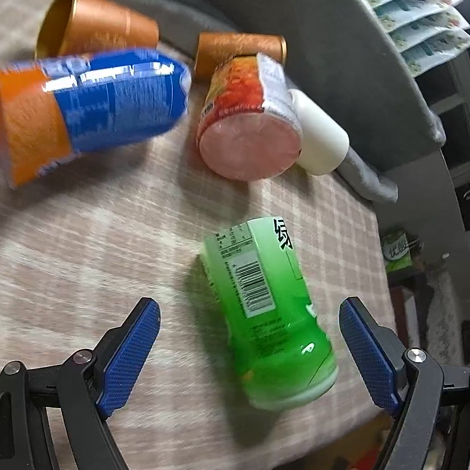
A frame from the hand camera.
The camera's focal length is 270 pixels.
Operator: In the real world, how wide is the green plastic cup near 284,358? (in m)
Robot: Something like 0.052 meters.
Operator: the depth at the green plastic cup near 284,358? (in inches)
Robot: 5.5 inches, roughly.
